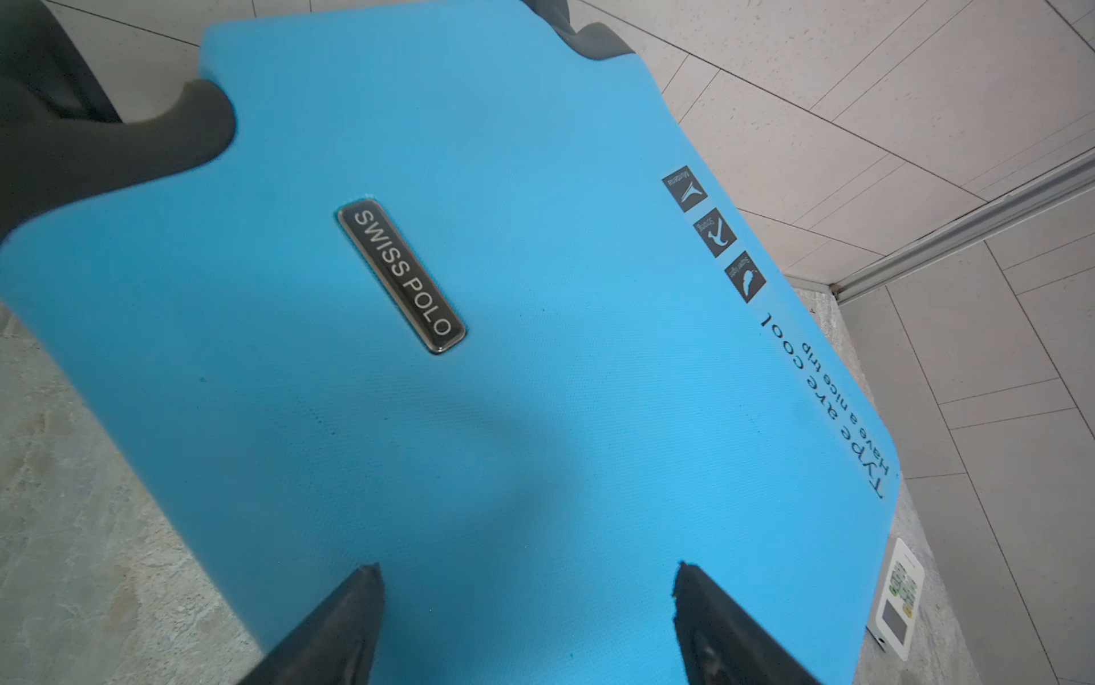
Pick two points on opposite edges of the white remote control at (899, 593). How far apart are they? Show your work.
Physical span ≈ 13.1 cm
Endpoints: (886, 648), (910, 550)
Span in pixels = √((910 - 886)² + (648 - 550)²) = 101 px
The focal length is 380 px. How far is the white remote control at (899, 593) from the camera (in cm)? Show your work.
Distance = focal length · physical span / span in pixels = 380 · 13.1 / 101 = 49.3 cm
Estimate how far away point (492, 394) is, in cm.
13.1
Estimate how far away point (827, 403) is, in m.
0.203
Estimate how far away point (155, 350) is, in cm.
10.1
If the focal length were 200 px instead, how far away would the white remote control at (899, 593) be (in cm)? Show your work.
Distance = focal length · physical span / span in pixels = 200 · 13.1 / 101 = 25.9 cm
